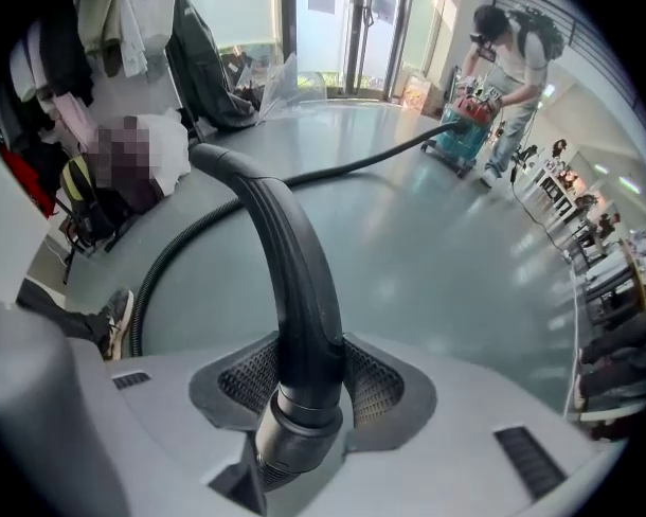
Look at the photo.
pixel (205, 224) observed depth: 17.5 in
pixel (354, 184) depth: 23.9 in
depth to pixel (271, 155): 27.2 in
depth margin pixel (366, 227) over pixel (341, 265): 2.7 in
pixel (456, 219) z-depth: 23.0 in
